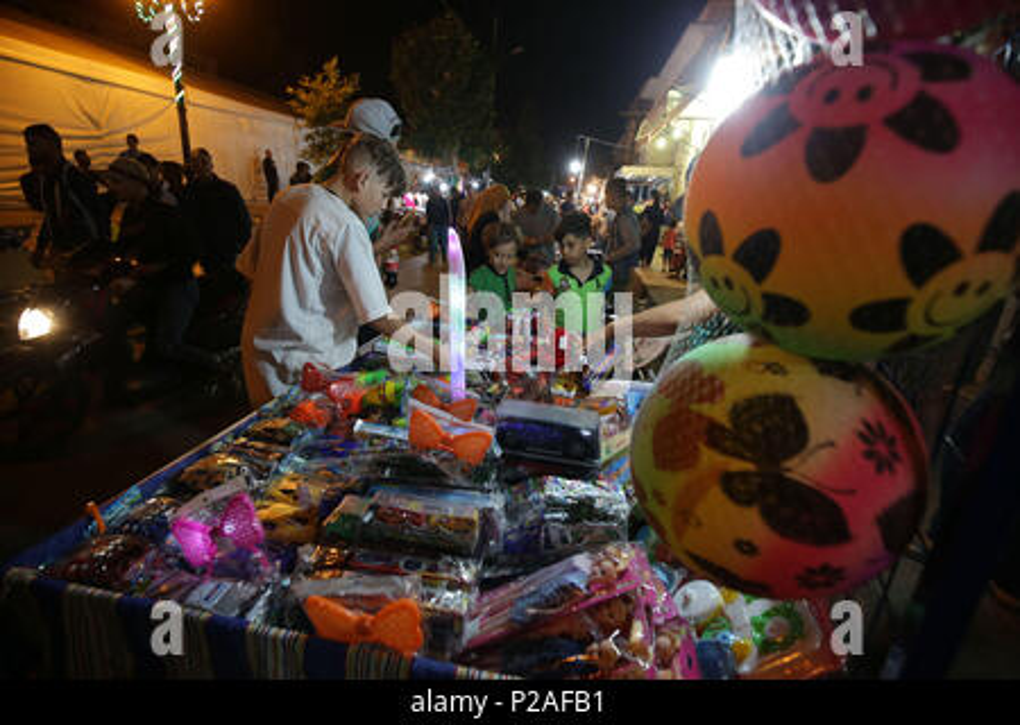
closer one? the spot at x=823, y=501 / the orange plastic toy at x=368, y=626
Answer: The spot at x=823, y=501 is closest.
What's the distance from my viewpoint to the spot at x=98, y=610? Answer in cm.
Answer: Around 64.0 centimeters.
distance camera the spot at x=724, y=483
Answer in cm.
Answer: I'd say 52.7 centimeters.
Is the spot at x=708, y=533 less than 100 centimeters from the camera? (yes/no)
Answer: yes
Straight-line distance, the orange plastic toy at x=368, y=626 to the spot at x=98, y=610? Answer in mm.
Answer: Somewhere around 308 millimeters.
